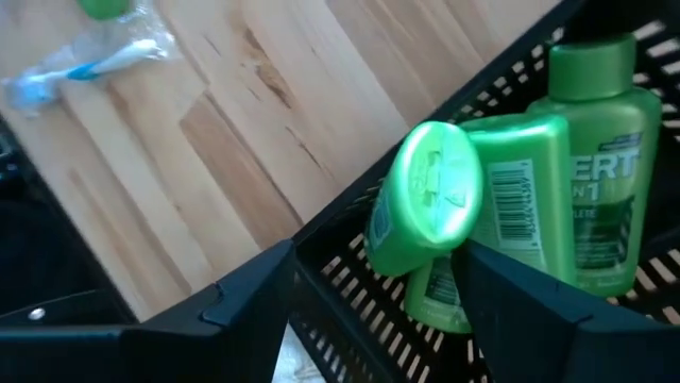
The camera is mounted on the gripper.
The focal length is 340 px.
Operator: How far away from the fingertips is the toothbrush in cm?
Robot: 32.0 cm
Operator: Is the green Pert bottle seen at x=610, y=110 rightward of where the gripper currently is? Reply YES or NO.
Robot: YES
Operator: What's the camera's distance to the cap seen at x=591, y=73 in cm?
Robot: 9.5 cm
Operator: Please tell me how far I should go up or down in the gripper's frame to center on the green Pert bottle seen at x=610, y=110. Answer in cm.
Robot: up 4.3 cm
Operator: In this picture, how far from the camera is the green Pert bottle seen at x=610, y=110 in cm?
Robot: 9.5 cm
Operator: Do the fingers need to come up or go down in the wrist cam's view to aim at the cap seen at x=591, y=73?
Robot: up
